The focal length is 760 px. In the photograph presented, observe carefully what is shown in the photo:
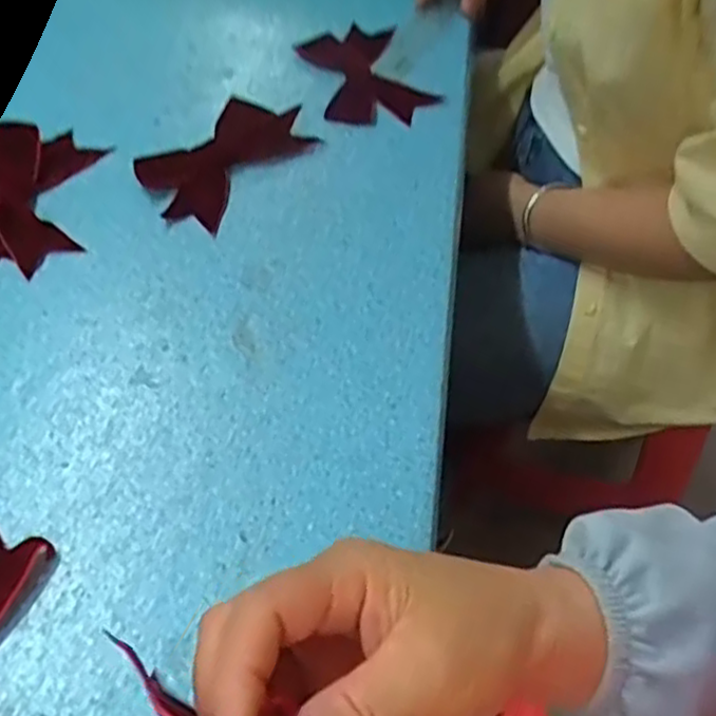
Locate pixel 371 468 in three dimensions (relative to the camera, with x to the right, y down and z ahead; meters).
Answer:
(0.007, 0.059, 0.406)

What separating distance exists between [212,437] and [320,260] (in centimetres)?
14.8

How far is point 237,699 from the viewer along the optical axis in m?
0.218

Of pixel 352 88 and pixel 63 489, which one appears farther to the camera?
pixel 352 88

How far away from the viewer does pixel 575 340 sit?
61.6 cm

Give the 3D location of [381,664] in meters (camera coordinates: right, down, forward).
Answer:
(0.007, 0.094, 0.234)

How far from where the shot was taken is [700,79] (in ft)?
1.591

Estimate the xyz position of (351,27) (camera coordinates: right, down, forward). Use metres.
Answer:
(-0.006, -0.294, 0.676)

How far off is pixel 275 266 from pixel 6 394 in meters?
0.178

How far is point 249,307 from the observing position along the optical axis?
47.5cm

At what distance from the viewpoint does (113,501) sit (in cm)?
39.3

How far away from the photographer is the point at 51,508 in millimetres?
390

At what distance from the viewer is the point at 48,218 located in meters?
0.516

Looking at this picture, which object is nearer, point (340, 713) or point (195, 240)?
point (340, 713)

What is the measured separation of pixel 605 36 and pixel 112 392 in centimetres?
37.8

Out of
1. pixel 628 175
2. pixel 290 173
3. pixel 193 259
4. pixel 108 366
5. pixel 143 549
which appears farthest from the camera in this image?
pixel 628 175

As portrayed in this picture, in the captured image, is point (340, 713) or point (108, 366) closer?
point (340, 713)

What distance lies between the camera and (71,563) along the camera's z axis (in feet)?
1.221

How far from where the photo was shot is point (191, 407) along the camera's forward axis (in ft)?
1.407

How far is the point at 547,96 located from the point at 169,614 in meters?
0.523

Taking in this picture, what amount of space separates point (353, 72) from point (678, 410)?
392 millimetres

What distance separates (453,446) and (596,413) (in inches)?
11.35

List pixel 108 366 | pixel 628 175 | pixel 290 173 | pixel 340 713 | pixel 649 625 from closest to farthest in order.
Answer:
pixel 340 713, pixel 649 625, pixel 108 366, pixel 290 173, pixel 628 175
